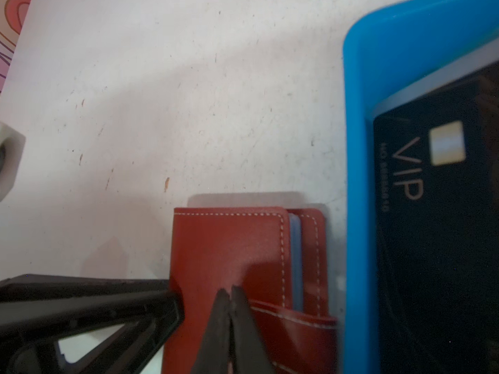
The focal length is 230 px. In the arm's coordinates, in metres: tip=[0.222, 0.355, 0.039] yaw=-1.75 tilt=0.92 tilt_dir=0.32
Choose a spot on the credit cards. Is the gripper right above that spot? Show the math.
Credit cards: at (468, 212)
Spot straight below the gripper: (253, 289)
Offset right in the image ≈ 0.078 m
Offset up in the image ≈ 0.027 m
Image right, in the arm's axes = (cos(yaw), sin(yaw)) = (cos(-1.75), sin(-1.75)) = (-0.178, -0.984)
Image up, in the arm's axes = (-sin(yaw), cos(yaw)) = (0.984, -0.178)
Move = offset right × image right + offset up × image up = 0.078 × (-0.178, -0.984) + 0.027 × (0.984, -0.178) = (0.013, -0.082) m
Goal = tip + move = (0.222, 0.355) + (0.013, -0.082) = (0.235, 0.273) m
Distance to move = √(0.013² + (-0.082)²) = 0.083 m
Lined up (within 0.02 m)? 0.083 ≥ 0.02, so no
